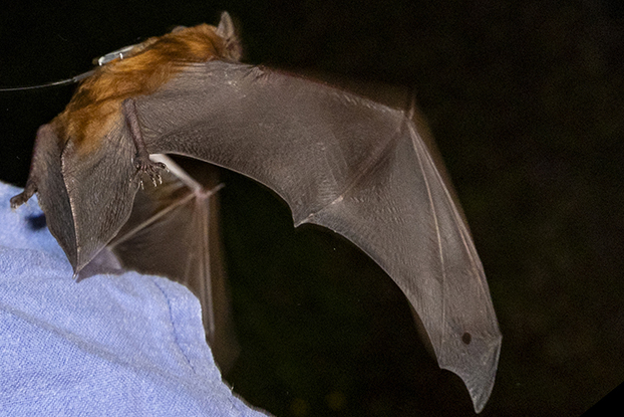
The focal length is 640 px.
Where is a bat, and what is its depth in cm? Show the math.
Pixel: (274, 150)
Edge pixels: (64, 113), (479, 260)
Size in the image = √((479 − 64)² + (260 − 113)²) = 440 px
Real size ≈ 12.0 cm
Distance = focal length × real size ÷ size in the image = 640 × 12.0 ÷ 440 = 17.5 cm
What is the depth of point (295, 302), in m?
0.241
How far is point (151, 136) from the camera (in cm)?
16.9
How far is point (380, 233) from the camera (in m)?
0.172
